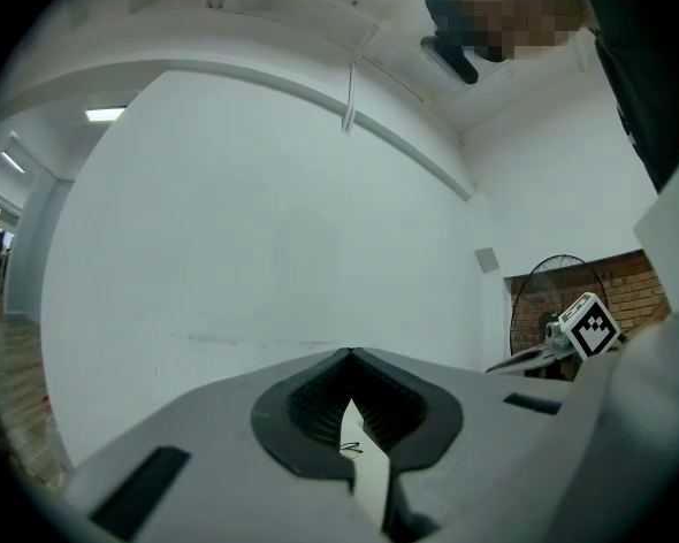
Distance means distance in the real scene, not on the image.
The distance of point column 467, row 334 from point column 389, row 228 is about 0.91 m.
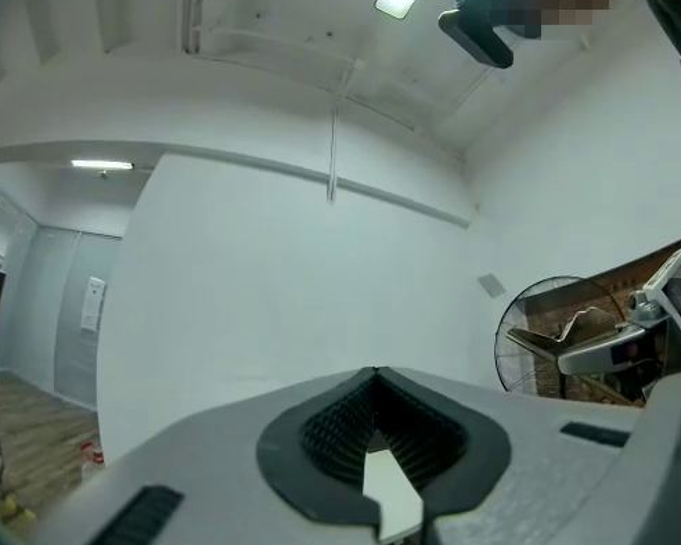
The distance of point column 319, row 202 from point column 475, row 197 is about 1.60 m.
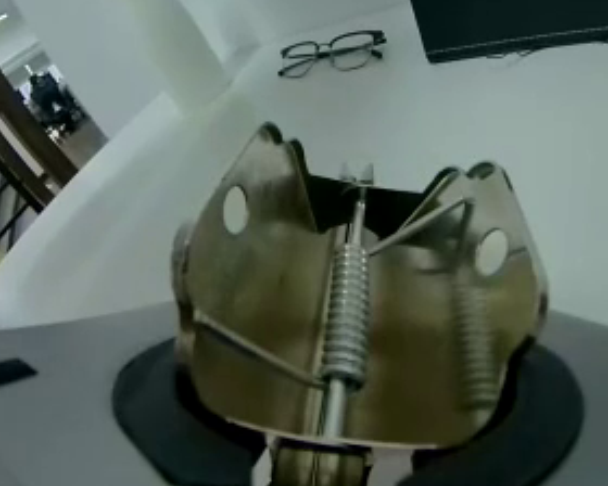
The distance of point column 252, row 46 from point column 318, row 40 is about 0.16 m.
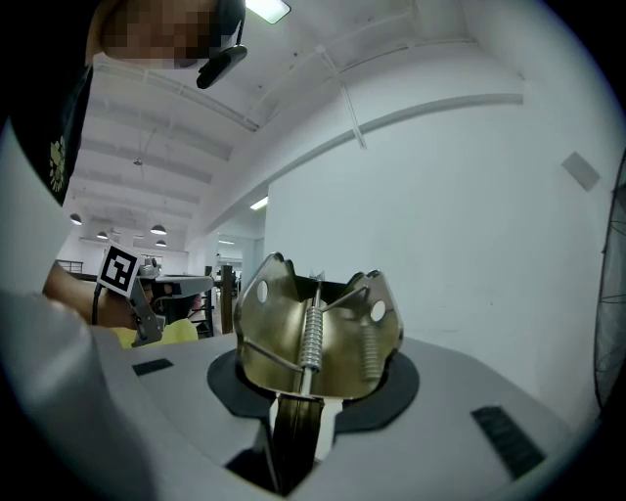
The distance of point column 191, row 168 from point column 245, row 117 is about 2.62 m.
